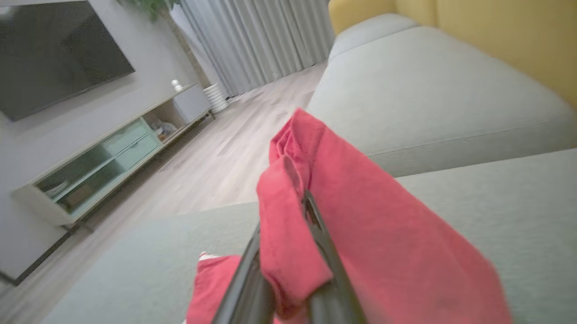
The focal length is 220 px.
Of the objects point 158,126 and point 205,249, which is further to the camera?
point 158,126

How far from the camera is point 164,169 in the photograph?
6.805 ft

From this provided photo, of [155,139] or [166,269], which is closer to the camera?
[166,269]

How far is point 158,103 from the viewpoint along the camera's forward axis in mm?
2211

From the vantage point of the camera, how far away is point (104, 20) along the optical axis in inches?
83.85

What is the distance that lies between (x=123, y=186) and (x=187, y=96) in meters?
1.178

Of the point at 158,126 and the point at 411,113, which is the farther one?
the point at 158,126

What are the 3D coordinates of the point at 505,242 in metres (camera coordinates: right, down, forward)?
(0.182, 0.053, 0.179)

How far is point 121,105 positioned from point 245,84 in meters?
1.914

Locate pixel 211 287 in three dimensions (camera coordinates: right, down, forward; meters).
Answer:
(-0.072, 0.101, 0.205)

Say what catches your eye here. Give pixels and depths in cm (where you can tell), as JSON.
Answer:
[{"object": "garment", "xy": [360, 224]}, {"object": "TV cabinet", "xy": [103, 162], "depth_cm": 177.0}]

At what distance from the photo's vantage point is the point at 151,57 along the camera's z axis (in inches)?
101.10

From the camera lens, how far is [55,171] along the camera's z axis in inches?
58.15

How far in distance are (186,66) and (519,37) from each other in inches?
137.32

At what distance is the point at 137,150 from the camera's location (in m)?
1.950

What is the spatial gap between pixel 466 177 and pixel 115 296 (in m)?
0.518

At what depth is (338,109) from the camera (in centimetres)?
59.5

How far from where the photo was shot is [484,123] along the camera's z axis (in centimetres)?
36.0
